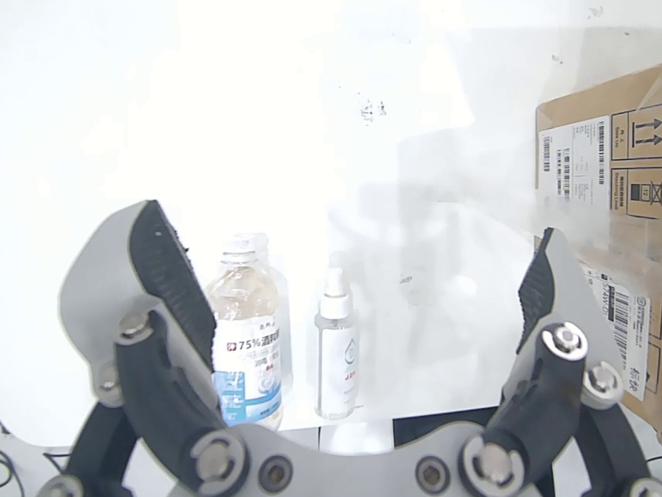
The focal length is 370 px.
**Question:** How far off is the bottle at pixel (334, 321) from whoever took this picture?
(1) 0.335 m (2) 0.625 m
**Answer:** (1)

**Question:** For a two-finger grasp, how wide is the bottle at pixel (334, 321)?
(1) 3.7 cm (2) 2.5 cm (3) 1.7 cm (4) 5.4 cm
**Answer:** (1)

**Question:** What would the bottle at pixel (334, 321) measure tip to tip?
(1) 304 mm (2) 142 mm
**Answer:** (2)

